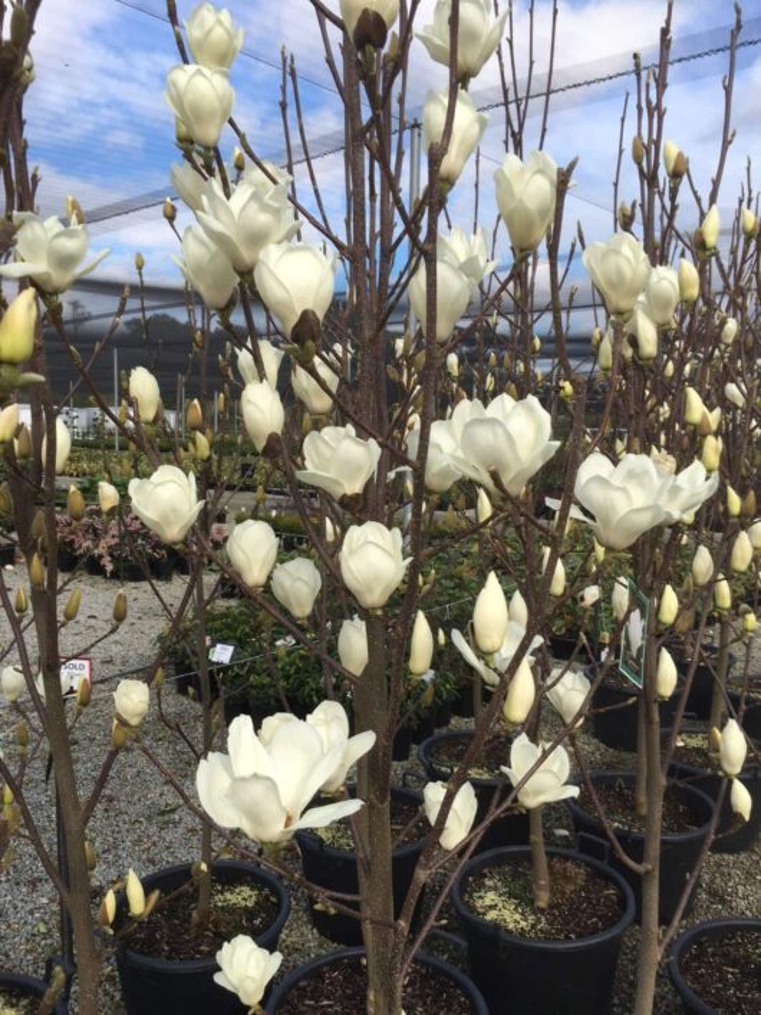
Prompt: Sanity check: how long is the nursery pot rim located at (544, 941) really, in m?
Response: Roughly 0.36 metres at its longest.

